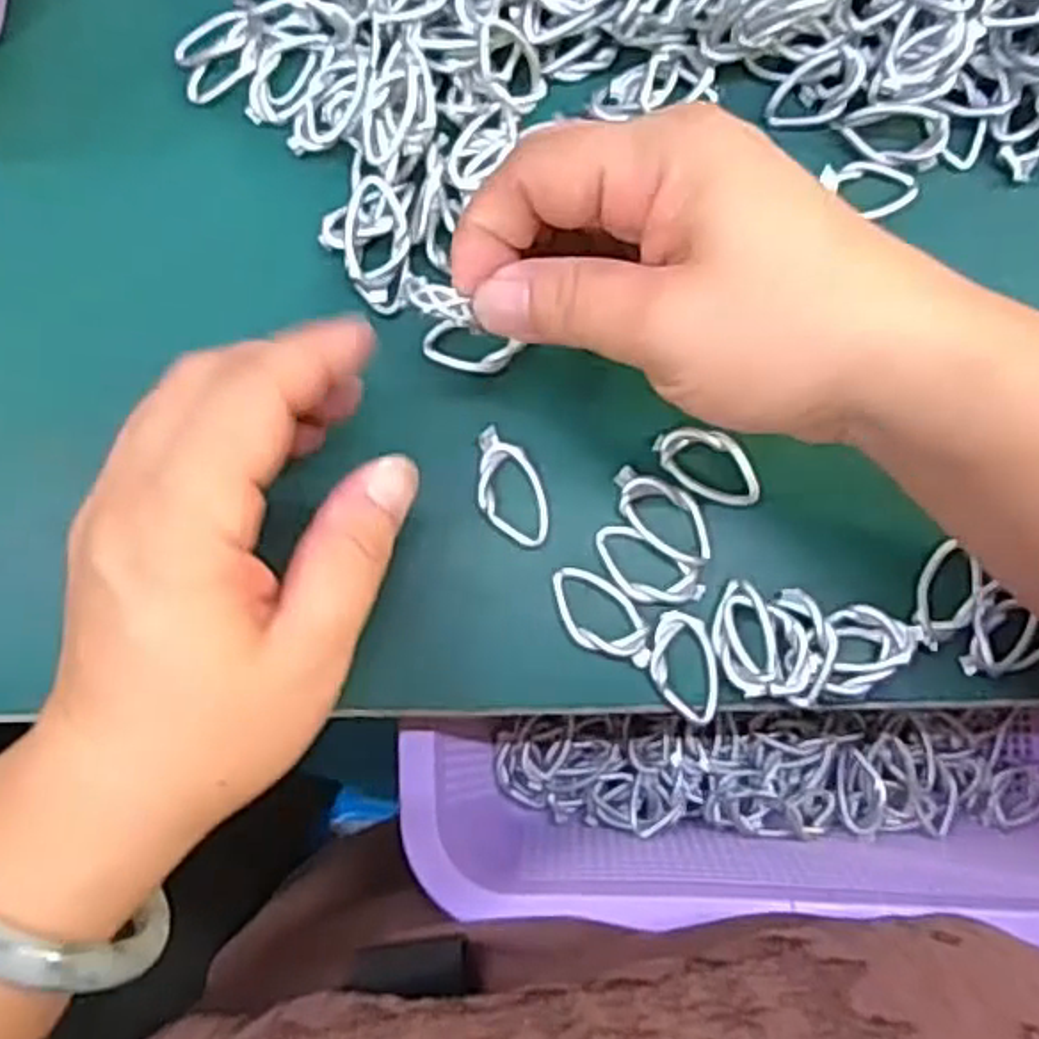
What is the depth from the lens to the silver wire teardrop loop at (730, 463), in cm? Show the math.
Edges: (653, 453), (758, 479)
True size across the view ≈ 3.2 cm
Size in the image = √((758 − 653)² + (479 − 453)²) = 108 px
Focal length ≈ 1000 px
Distance from the camera = focal length × true size / size in the image = 1000 × 3.2 / 108 = 29.6 cm
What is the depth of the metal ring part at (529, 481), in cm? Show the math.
Edges: (488, 426), (539, 548)
True size across the view ≈ 3.9 cm
Size in the image = √((539 − 488)² + (548 − 426)²) = 132 px
Distance from the camera = focal length × true size / size in the image = 1000 × 3.9 / 132 = 29.5 cm
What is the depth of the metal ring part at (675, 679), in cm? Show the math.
Edges: (688, 614), (688, 721)
True size across the view ≈ 3.1 cm
Size in the image = 721 − 614 = 107 px
Distance from the camera = focal length × true size / size in the image = 1000 × 3.1 / 107 = 29.0 cm
